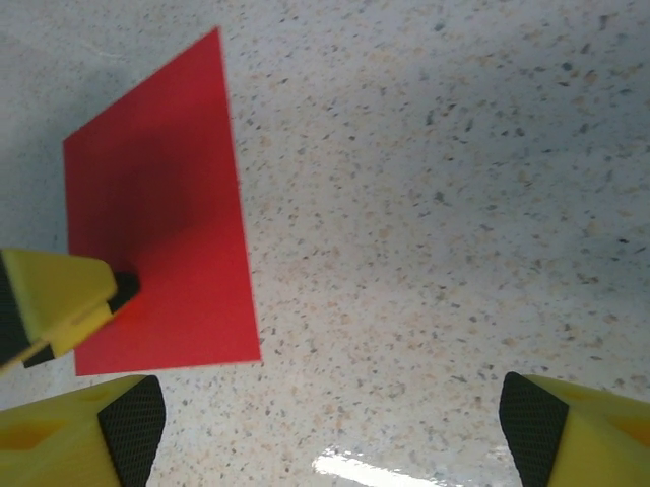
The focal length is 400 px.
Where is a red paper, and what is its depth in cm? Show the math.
Location: (152, 192)
Endpoints: (142, 83), (168, 368)
Size in pixels = √((168 - 142)² + (368 - 83)²) = 286 px
Physical size ≈ 18.8 cm
Distance = focal length × physical size / size in pixels = 400 × 18.8 / 286 = 26.3 cm
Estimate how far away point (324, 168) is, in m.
0.18
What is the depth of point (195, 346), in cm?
22.5
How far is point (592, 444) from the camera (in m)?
0.06
